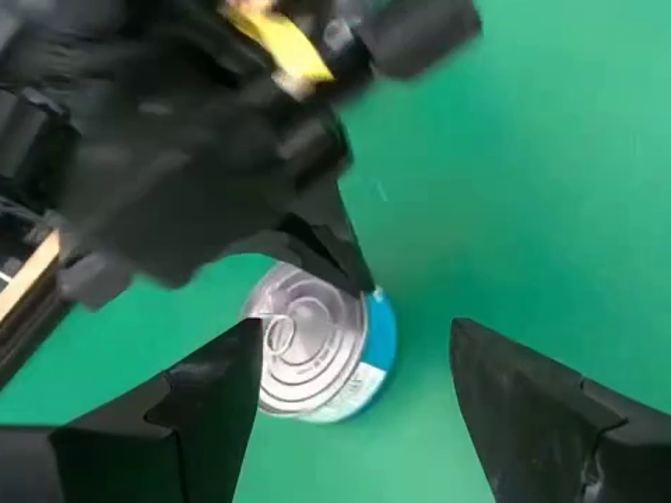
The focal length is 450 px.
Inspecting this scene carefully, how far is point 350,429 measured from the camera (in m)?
0.225

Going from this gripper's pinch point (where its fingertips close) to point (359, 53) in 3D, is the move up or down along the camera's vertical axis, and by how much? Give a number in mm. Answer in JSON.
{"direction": "up", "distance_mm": 80}

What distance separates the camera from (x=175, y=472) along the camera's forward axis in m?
0.052

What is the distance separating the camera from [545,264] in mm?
207

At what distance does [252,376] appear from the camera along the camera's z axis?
0.089 m

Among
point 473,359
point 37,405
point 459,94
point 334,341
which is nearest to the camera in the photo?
point 473,359

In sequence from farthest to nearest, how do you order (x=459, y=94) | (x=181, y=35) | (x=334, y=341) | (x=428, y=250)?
1. (x=459, y=94)
2. (x=428, y=250)
3. (x=334, y=341)
4. (x=181, y=35)

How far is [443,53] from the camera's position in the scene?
13.1cm

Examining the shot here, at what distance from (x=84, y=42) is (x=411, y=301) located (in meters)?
0.179

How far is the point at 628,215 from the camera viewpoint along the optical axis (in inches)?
7.74

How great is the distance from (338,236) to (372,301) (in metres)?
0.043

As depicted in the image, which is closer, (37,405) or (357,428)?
(357,428)

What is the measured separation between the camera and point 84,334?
40.6 centimetres

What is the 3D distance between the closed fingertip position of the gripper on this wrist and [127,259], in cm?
6.4

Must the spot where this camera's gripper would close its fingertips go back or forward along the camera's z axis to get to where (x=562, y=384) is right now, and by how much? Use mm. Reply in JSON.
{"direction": "back", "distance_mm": 37}

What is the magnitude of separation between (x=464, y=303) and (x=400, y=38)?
5.25 inches

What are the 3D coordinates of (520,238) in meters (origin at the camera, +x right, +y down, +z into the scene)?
(0.088, -0.006, 0.219)

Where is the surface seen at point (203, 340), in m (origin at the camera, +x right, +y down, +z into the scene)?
(-0.093, 0.062, 0.313)

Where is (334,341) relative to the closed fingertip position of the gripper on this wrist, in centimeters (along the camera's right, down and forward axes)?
(-0.7, 2.0, 9.3)

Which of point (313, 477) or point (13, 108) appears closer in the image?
point (13, 108)

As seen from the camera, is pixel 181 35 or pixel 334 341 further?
pixel 334 341

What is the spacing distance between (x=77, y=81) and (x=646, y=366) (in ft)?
0.690

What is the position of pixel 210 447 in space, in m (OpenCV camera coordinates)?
(-0.018, 0.028, 0.064)

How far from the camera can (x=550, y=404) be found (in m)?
0.071

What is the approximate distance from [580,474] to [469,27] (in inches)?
4.43

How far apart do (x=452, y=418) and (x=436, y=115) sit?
17.9cm

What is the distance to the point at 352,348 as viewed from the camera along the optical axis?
0.648 feet
